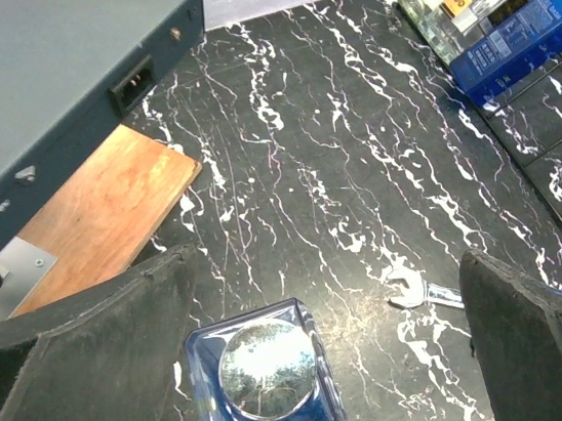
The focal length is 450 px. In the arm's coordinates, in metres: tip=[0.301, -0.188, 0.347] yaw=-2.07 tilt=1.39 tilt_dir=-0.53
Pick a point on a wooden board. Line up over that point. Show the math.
Wooden board: pixel (95, 224)
Where the gripper would land: (285, 385)
Offset right in the picture ~ -0.212 m
Offset up in the picture ~ 0.154 m
Picture right, in the arm's axes = (cos(yaw), sin(yaw)) = (cos(-2.07), sin(-2.07)) = (-0.479, -0.878)
Picture up, in the arm's axes = (-sin(yaw), cos(yaw)) = (0.878, -0.479)
Move = offset right * picture right + offset up * picture up = -0.212 * (-0.479, -0.878) + 0.154 * (0.878, -0.479) = (0.237, 0.112) m
New position = tip + move = (0.301, -0.188) + (0.237, 0.112) = (0.538, -0.076) m
Distance to move = sqrt(0.237**2 + 0.112**2) = 0.262 m
Lined up before the move (within 0.02 m)? 0.262 >= 0.02, so no
